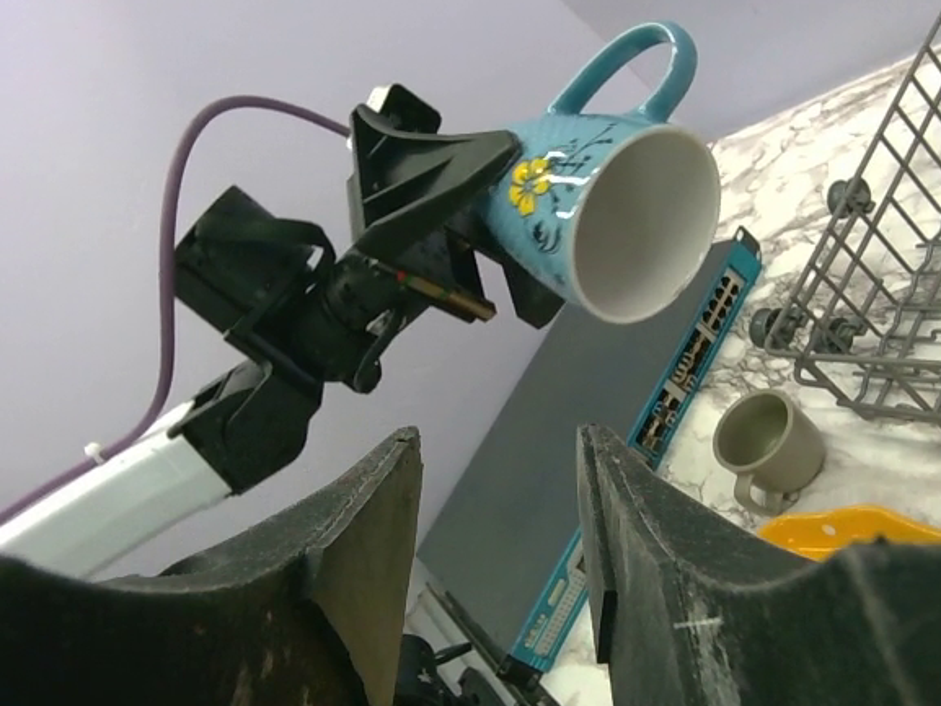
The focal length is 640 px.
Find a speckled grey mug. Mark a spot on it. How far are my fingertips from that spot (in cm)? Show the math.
Where the fingertips would meet: pixel (501, 444), depth ≈ 14.9 cm
Speckled grey mug: pixel (788, 457), depth ≈ 43.0 cm
Ahead = object depth - fingertip depth = 43.0 - 14.9 = 28.1 cm
Right of the fingertips ≈ 18.2 cm
Down from the fingertips ≈ 4.6 cm
Total distance = sqrt(ahead^2 + right^2 + down^2) = sqrt(28.1^2 + 18.2^2 + 4.6^2) = 33.8 cm
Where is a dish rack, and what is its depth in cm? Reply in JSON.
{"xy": [910, 315], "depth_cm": 46.7}
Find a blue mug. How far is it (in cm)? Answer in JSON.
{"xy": [607, 207], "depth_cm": 27.6}
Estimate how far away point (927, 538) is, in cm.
31.0
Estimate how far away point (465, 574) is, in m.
0.673
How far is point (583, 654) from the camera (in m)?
0.532
